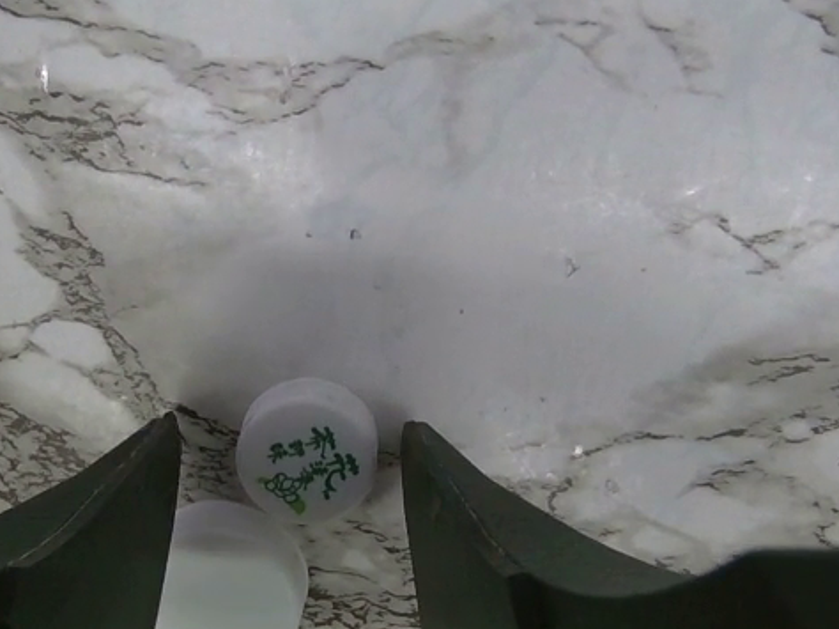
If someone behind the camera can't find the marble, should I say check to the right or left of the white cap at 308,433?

Right.

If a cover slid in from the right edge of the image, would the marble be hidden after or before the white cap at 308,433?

Before.

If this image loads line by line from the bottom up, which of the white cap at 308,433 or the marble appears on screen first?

The white cap.

